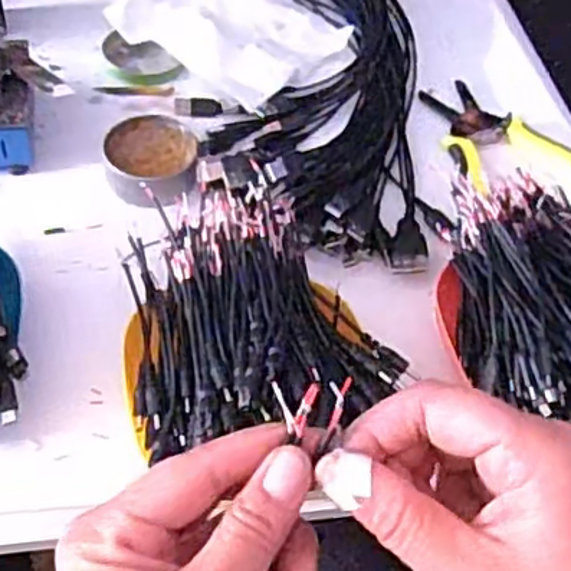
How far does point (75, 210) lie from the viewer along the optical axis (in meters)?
0.549

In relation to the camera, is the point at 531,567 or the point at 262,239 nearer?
the point at 531,567

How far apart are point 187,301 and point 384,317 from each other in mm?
123

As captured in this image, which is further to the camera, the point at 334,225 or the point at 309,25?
the point at 309,25

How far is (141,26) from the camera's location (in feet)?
2.123

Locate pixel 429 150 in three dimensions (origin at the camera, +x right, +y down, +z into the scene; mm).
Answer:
(106, -100, 607)

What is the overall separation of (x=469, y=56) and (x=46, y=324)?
0.415 meters

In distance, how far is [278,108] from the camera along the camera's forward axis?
2.011ft

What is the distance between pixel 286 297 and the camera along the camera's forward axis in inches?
17.87

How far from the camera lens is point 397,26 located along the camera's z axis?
696 millimetres

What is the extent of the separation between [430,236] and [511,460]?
317 mm

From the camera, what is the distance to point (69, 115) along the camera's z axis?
23.61 inches

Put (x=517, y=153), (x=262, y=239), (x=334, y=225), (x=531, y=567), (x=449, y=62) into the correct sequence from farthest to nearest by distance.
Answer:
(x=449, y=62) → (x=517, y=153) → (x=334, y=225) → (x=262, y=239) → (x=531, y=567)

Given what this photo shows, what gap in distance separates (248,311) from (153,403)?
0.069 metres

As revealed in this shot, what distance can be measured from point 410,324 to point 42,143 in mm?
294

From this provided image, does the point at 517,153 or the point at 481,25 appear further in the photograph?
the point at 481,25

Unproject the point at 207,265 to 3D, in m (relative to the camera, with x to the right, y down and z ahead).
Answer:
(-0.044, -0.011, 0.461)

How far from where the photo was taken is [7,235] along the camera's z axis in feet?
1.731

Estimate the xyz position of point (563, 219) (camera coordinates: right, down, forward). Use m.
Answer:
(0.171, -0.041, 0.509)

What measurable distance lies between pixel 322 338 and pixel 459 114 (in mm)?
277

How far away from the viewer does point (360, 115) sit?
0.608 metres

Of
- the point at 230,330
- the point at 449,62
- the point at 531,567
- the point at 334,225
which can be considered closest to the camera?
the point at 531,567

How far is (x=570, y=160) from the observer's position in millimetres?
612
